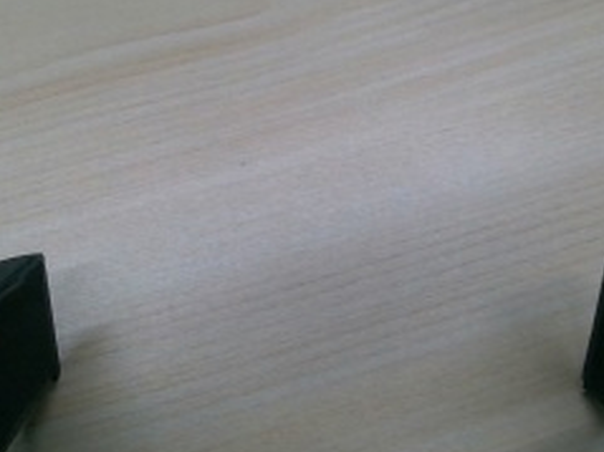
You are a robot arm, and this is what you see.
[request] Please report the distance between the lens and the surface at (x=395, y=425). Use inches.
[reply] I'd estimate 3.7 inches.
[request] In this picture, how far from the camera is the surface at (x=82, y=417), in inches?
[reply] It's roughly 3.6 inches from the lens.
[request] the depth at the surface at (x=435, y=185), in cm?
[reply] 11.6 centimetres from the camera.
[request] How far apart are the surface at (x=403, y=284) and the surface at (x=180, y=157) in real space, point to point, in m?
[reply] Close to 0.053 metres.
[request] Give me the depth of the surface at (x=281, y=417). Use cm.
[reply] Approximately 9.3 centimetres.
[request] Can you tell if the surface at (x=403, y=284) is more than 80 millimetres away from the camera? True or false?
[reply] true
